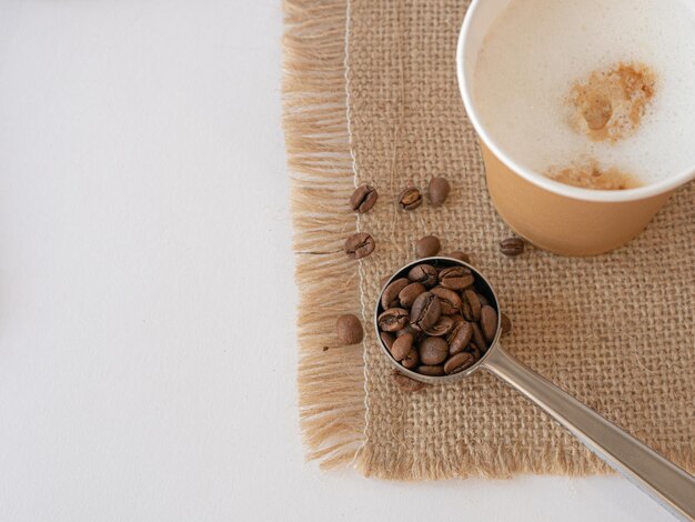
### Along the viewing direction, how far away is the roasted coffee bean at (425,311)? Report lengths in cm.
~36.1 cm

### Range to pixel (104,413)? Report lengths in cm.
~38.9 cm

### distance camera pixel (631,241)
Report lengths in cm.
~38.4 cm

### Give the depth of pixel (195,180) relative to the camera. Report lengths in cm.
~40.5 cm

